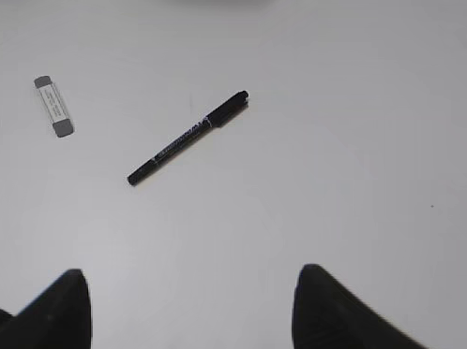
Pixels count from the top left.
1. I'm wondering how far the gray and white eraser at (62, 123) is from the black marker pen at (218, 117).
137 millimetres
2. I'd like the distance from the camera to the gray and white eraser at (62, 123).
402 millimetres
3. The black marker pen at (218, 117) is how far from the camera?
406 millimetres
